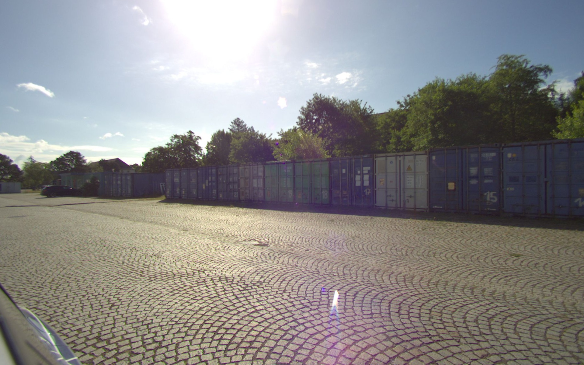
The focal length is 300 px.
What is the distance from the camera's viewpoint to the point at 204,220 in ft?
40.2

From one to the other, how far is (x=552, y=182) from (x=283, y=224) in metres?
9.18

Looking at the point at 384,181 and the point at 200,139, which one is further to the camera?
the point at 200,139

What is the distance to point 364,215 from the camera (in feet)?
40.8

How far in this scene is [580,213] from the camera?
32.2 feet

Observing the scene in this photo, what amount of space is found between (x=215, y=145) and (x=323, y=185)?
50210 millimetres

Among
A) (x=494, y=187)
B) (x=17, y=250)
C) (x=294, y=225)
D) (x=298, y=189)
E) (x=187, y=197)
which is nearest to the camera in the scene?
(x=17, y=250)

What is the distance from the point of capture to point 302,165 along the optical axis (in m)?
17.1

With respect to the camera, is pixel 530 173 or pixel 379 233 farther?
pixel 530 173

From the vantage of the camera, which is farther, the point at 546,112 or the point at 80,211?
the point at 546,112

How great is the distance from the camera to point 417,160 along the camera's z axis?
1313cm

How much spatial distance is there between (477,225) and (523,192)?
317cm

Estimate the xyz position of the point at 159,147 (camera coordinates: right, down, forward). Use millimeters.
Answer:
(-29476, -7488, 69758)

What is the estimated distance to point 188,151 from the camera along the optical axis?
229ft

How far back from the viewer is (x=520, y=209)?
10.8m

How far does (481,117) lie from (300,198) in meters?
22.6

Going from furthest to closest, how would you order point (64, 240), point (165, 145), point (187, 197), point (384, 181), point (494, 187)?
point (165, 145) → point (187, 197) → point (384, 181) → point (494, 187) → point (64, 240)

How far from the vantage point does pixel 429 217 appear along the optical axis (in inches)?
455

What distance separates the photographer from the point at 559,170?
33.3 feet

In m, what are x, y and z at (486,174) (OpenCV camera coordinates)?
(7.53, -0.26, 11.46)

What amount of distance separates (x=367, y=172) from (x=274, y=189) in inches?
243

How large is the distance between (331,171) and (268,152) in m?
32.5

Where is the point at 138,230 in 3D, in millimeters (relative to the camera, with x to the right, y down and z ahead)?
(-4924, 1574, 10057)
